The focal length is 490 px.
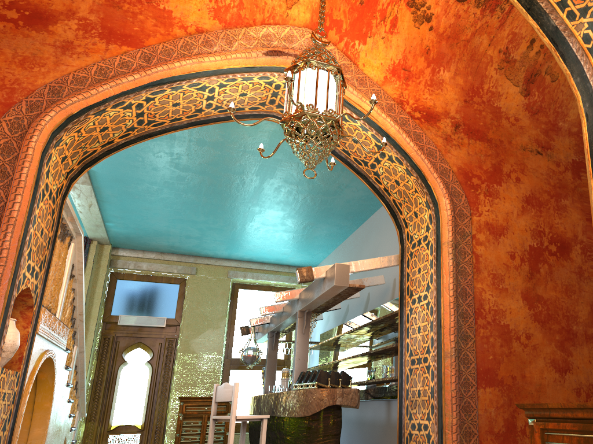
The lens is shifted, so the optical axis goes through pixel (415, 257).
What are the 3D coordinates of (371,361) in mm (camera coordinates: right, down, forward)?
(-693, 1720, 8119)

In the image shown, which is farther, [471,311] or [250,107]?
[250,107]

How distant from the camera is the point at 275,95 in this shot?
5493mm

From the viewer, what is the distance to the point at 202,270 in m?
11.5

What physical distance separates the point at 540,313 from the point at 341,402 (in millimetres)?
2449

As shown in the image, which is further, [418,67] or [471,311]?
[418,67]

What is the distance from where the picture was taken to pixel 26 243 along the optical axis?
12.5 ft

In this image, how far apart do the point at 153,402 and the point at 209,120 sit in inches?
299

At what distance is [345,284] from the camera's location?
556 cm

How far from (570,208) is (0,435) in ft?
19.8

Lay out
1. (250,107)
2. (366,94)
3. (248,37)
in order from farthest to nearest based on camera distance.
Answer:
(250,107) → (366,94) → (248,37)

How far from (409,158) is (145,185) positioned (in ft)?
15.8

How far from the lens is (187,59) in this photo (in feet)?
14.6

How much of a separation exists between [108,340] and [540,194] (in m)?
9.48

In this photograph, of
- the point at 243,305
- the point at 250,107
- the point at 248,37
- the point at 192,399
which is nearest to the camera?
the point at 248,37

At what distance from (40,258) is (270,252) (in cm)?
704

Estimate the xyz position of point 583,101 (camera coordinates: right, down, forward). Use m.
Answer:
(1.19, -1.13, 3.56)

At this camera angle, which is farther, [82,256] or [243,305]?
[243,305]

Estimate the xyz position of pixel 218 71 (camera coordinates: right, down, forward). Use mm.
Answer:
(-1928, -1790, 4741)

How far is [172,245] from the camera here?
35.0 feet

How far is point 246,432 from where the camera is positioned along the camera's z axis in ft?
36.4

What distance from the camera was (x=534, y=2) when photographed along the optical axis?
11.4 feet

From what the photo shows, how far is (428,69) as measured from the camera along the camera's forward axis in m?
5.56
